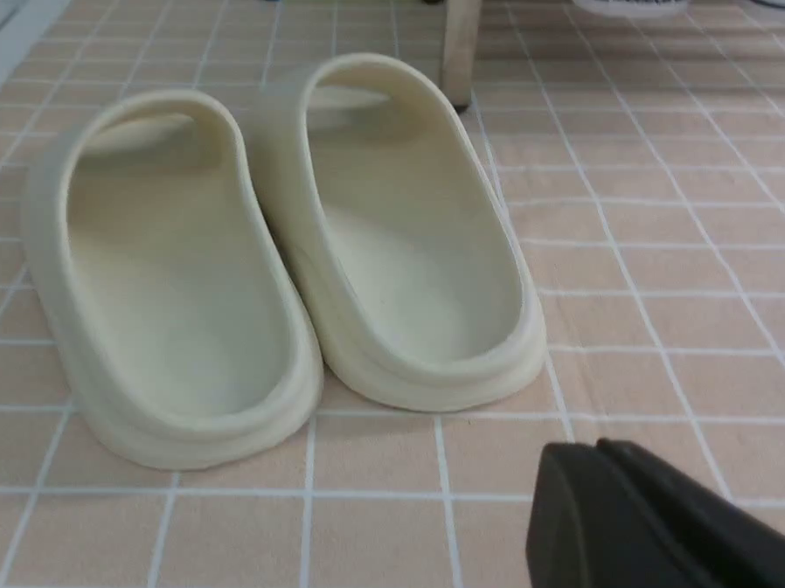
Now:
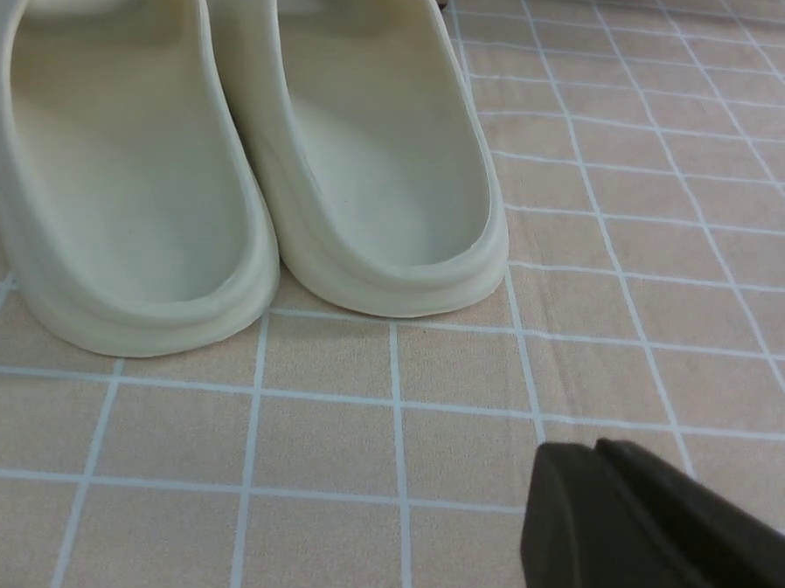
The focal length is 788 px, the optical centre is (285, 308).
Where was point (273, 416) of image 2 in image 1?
[326, 518]
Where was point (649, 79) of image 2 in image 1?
[673, 155]
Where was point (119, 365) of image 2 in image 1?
[176, 478]
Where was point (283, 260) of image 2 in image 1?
[327, 364]
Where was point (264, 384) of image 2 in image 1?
[315, 486]
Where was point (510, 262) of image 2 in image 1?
[550, 347]
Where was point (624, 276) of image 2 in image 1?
[666, 352]
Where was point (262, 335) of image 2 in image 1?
[310, 438]
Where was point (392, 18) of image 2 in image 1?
[412, 126]
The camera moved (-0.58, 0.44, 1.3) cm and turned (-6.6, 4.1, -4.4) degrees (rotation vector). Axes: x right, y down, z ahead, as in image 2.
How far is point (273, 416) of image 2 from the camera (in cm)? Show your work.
Same point in image 1: (326, 518)
Lens distortion: small
Without the rotation = (326, 518) rotated by (6.6, -4.1, 4.4) degrees = (257, 424)
Shift in x = 257 - 273 = -16 px
Pixels from centre = 257 - 285 = -28 px
Depth = (focal length × move right - pixels from centre × move ahead) / shift = (788 × (-0.58) - (-28) × 1.3) / (-16) = (-457.04 - (-36.4)) / (-16) = -420.64 / (-16) = 26.3 cm
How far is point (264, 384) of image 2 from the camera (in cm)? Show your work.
Same point in image 1: (315, 486)
Lens distortion: small
Without the rotation = (315, 486) rotated by (6.6, -4.1, 4.4) degrees = (249, 392)
Shift in x = 249 - 264 = -15 px
Pixels from centre = 249 - 285 = -36 px
Depth = (focal length × move right - pixels from centre × move ahead) / shift = (788 × (-0.58) - (-36) × 1.3) / (-15) = (-457.04 - (-46.8)) / (-15) = -410.24 / (-15) = 27.3 cm
